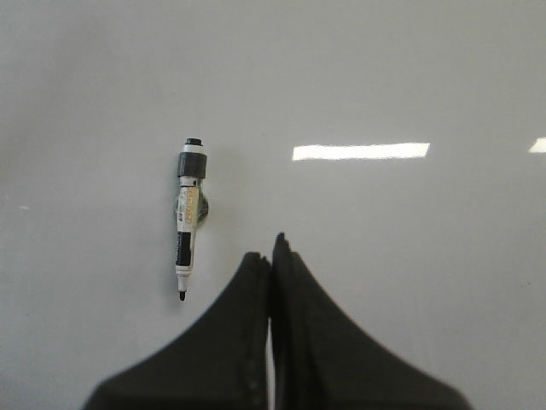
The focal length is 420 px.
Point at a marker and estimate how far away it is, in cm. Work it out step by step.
Location: (192, 160)
Edges: (180, 299), (194, 138)
Size in the image = √((194 − 180)² + (299 − 138)²) = 162 px
True size ≈ 13.7 cm
Depth = focal length × true size ÷ size in the image = 420 × 13.7 ÷ 162 = 35.5 cm
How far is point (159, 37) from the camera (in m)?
0.370
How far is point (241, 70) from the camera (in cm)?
37.2
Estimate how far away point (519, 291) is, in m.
0.384
